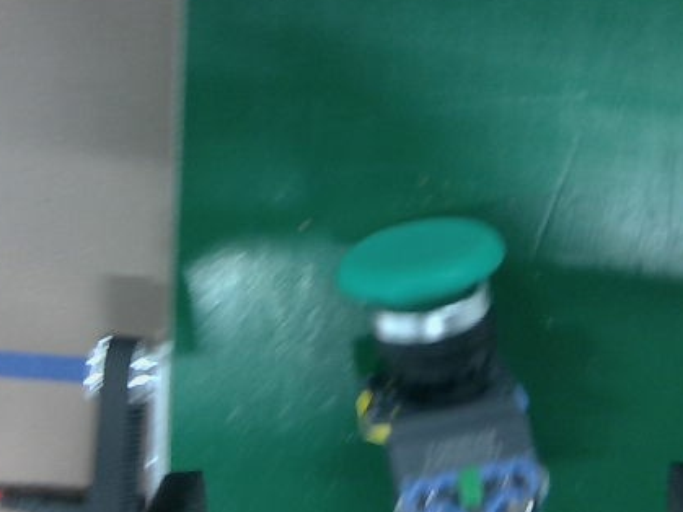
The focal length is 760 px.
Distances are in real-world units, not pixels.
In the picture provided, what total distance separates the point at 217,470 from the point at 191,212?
70mm

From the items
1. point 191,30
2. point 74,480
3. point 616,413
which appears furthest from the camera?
point 74,480

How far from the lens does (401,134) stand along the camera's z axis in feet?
0.592

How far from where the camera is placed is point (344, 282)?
0.617 ft

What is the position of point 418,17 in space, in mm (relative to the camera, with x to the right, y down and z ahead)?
(18, -56, 173)

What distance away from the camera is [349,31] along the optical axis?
0.174 meters

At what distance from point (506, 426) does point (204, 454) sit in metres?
0.079

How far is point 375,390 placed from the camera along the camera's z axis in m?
0.192

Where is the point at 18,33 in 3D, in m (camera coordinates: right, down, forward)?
(-0.102, -0.070, 0.239)

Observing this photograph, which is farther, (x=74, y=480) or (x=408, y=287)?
(x=74, y=480)

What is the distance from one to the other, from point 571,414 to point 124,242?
0.154m

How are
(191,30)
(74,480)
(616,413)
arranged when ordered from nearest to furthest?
1. (191,30)
2. (616,413)
3. (74,480)

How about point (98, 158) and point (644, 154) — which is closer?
point (644, 154)

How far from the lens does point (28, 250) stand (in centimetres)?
25.9

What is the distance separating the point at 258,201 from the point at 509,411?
0.078 m

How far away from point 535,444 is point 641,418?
1.14 inches

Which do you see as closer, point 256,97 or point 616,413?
point 256,97

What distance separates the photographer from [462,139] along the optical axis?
0.181m

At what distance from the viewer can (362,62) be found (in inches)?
6.91

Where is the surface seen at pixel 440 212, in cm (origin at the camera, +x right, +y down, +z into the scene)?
(2.5, -1.1, 18.6)

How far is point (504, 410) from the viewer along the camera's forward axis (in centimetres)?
18.0

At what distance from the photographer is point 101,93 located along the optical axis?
9.67 inches

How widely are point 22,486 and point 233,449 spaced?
124mm
